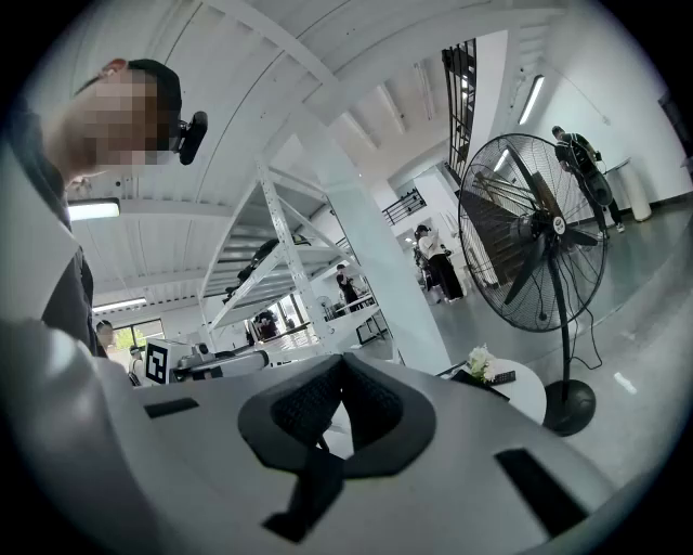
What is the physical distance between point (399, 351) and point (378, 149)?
259.82 inches

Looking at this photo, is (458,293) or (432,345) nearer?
(432,345)

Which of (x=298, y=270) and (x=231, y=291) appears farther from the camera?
(x=231, y=291)

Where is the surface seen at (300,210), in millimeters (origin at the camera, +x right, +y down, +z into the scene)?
(-345, -480, 1136)

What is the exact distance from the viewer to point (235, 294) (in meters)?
0.91

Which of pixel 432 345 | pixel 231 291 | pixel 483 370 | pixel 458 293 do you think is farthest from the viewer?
pixel 458 293

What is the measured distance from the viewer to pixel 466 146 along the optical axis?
269.1 cm

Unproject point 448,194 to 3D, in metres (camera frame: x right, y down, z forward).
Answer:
(1.587, -1.268, 2.157)

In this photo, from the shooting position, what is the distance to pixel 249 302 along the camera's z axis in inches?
50.85

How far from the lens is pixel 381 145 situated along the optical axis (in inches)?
194.73

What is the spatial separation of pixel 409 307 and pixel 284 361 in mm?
695

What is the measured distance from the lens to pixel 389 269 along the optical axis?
2.847ft

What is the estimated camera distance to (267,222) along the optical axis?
1089 mm

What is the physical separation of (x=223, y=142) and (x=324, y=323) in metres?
1.85

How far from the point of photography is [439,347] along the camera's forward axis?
2.634 ft

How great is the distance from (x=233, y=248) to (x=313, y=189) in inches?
30.29

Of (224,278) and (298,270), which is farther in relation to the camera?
(224,278)

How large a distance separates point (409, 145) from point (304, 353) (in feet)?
21.64

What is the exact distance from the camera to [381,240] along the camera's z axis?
2.861 feet

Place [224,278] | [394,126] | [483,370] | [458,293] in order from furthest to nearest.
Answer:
[394,126]
[458,293]
[224,278]
[483,370]

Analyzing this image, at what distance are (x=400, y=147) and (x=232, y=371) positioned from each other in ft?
22.14

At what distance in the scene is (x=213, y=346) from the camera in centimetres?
164.3

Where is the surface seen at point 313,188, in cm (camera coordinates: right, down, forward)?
(-22.8, -59.4, 101.8)
